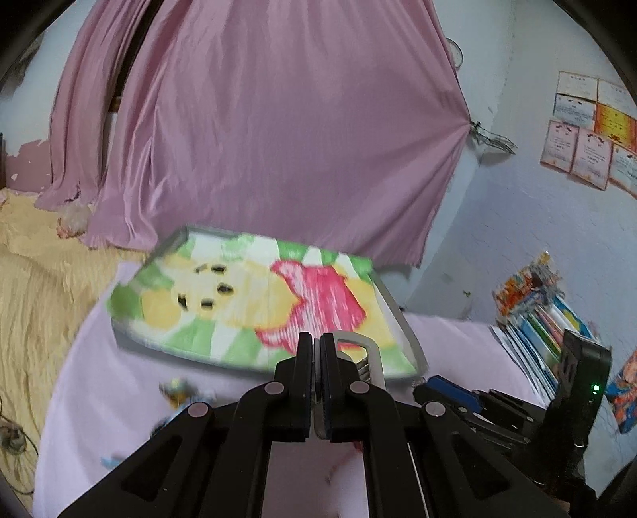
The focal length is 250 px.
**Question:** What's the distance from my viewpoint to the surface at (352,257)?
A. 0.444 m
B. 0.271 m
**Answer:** A. 0.444 m

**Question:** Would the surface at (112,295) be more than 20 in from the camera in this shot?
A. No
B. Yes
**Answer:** A. No

